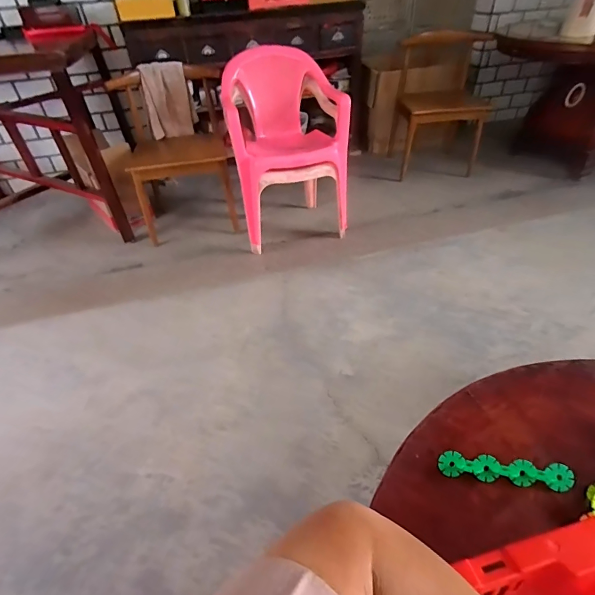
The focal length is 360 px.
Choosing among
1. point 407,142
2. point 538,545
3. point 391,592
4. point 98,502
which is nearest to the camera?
point 391,592

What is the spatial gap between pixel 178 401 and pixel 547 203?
6.439ft

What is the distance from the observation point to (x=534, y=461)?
47.2cm

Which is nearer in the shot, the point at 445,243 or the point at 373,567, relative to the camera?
the point at 373,567

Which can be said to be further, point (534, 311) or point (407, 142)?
point (407, 142)

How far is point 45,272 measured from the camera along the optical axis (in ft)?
5.487

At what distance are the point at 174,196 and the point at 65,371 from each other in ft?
3.957

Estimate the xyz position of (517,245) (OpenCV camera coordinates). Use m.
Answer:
(0.995, -0.238, 1.658)

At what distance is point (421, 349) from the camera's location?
4.039ft

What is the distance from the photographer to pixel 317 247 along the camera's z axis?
174.7 centimetres

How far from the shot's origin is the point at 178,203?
2.136 m

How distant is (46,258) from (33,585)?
1.332 metres

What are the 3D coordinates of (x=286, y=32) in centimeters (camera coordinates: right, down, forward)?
(-5.6, -139.7, 192.0)

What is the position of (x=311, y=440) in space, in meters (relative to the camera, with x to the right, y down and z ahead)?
(0.041, 0.425, 1.081)

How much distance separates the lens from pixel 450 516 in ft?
1.447

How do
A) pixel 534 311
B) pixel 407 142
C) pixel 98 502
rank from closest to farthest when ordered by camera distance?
pixel 98 502, pixel 534 311, pixel 407 142

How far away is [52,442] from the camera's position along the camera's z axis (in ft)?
3.498

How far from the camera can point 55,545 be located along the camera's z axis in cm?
85.4

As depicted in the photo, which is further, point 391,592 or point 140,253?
point 140,253

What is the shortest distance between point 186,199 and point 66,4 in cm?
102.2

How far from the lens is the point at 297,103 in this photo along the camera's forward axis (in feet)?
5.479

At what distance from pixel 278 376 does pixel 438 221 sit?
1194mm

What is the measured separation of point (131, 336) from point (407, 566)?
4.321 feet
